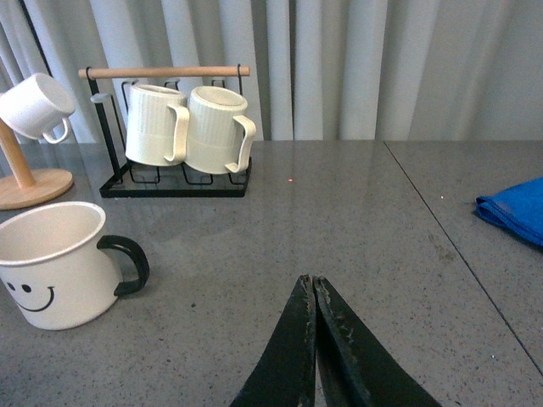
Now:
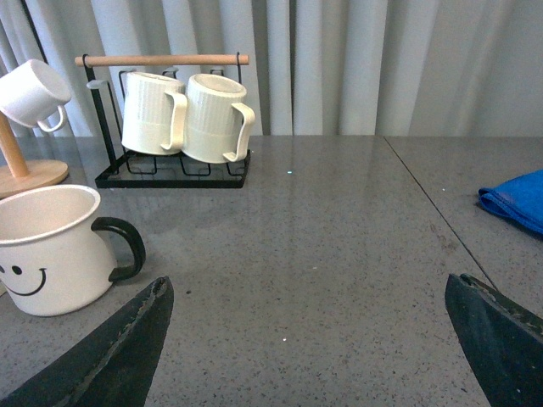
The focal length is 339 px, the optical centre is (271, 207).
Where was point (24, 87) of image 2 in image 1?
[29, 101]
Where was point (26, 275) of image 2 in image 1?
[35, 292]
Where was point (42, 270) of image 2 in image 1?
[51, 288]
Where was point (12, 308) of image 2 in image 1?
[23, 322]
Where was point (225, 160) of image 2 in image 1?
[227, 171]
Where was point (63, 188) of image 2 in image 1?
[69, 206]
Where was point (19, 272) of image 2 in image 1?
[29, 290]
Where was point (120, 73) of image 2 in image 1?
[123, 84]
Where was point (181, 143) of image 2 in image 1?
[183, 155]
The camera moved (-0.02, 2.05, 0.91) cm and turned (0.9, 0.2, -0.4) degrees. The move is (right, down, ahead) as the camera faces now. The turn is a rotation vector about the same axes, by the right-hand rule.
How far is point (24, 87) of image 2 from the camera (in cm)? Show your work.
Same point in image 1: (29, 101)
Lens distortion: small
With the camera's turn undone = (29, 101) rotated by (-0.9, -0.2, 0.4) degrees = (29, 105)
Disparity in y = 105 - 87 = 18 px
Pixels from centre = 105 - 207 = -102 px
Depth = (focal length * move down - pixels from centre * move ahead) / disparity = (339 * 2.05 - (-102) * 0.91) / 18 = (694.95 - (-92.82)) / 18 = 787.77 / 18 = 43.8 cm
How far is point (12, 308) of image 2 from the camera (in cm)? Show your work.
Same point in image 1: (23, 322)
Lens distortion: small
With the camera's turn undone = (23, 322) rotated by (-0.9, -0.2, 0.4) degrees = (19, 327)
Disparity in y = 327 - 308 = 19 px
Pixels from centre = 327 - 207 = 120 px
Depth = (focal length * move down - pixels from centre * move ahead) / disparity = (339 * 2.05 - 120 * 0.91) / 19 = (694.95 - 109.2) / 19 = 585.75 / 19 = 30.8 cm
